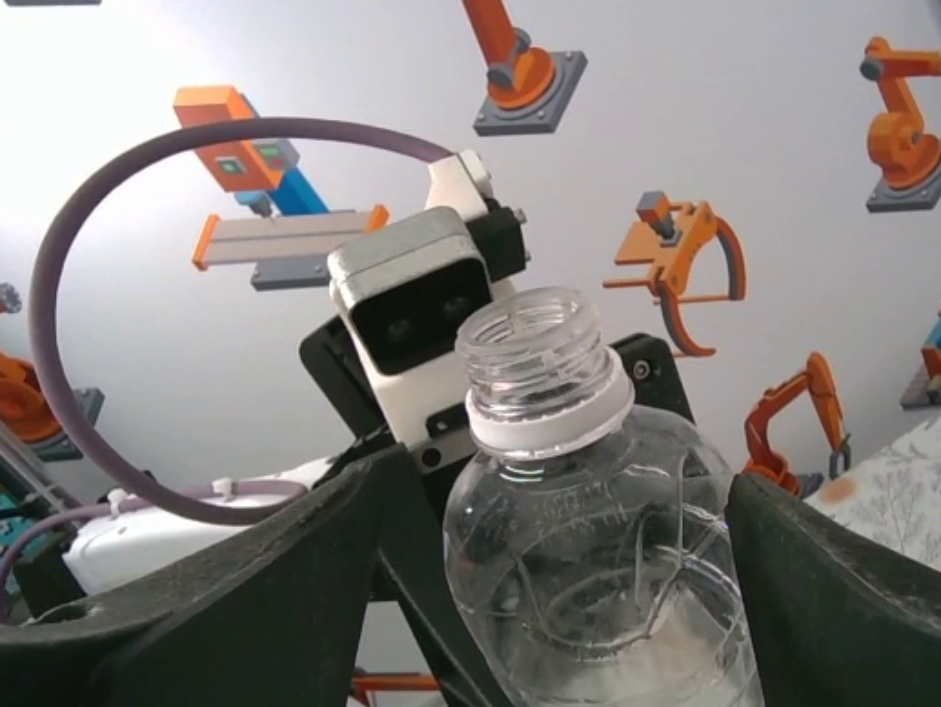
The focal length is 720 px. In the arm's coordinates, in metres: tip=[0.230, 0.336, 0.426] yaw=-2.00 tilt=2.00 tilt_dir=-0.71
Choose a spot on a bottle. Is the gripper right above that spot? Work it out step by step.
Bottle: pixel (596, 563)
Spot straight below the gripper: (553, 486)
Offset right in the picture ~ 0.001 m
Offset up in the picture ~ -0.010 m
Picture right, in the arm's axes = (cos(yaw), sin(yaw)) = (cos(-2.00), sin(-2.00)) = (-0.416, -0.909)
Picture up, in the arm's axes = (-sin(yaw), cos(yaw)) = (0.909, -0.416)
Move = offset right * picture right + offset up * picture up = 0.001 * (-0.416, -0.909) + (-0.010) * (0.909, -0.416) = (-0.010, 0.003) m
New position = tip + move = (0.230, 0.336) + (-0.010, 0.003) = (0.220, 0.339) m
Length of the move = sqrt((-0.010)**2 + 0.003**2) = 0.010 m
Lined up (within 0.02 m)? 0.010 < 0.02, so yes
